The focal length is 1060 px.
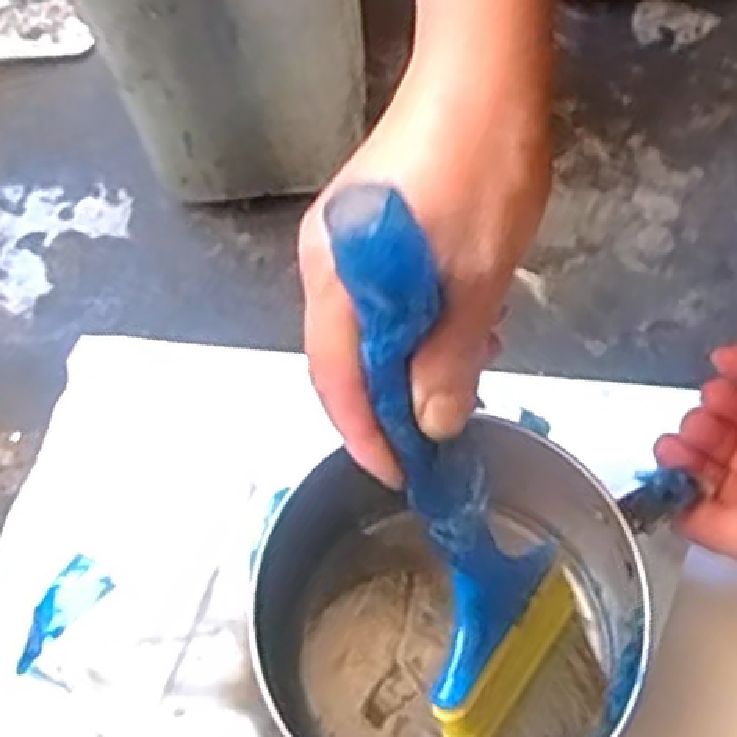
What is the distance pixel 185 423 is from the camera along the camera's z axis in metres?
0.512

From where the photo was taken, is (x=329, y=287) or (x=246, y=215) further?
(x=246, y=215)

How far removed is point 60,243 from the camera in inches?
22.46

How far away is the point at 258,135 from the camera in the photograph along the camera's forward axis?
497 millimetres

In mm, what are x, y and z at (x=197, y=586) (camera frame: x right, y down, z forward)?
(-72, 90, 469)

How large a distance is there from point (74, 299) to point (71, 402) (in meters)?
0.064

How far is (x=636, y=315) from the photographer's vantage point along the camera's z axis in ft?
1.703

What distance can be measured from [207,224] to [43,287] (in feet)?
0.297

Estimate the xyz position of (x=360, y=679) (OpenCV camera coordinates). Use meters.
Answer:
(-0.002, 0.125, 0.452)

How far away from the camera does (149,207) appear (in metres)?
0.576

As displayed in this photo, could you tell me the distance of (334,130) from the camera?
0.516m

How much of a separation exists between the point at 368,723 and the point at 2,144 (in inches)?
14.78

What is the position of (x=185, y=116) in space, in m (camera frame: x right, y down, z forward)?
(-0.086, -0.119, 0.488)

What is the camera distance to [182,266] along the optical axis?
1.844ft

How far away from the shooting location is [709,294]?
0.518 metres

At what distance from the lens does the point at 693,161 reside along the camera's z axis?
1.817 ft

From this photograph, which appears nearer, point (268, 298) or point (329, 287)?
point (329, 287)

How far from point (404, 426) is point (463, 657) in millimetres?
87

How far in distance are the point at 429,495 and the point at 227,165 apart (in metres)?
0.245

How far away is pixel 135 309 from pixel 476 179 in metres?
0.298
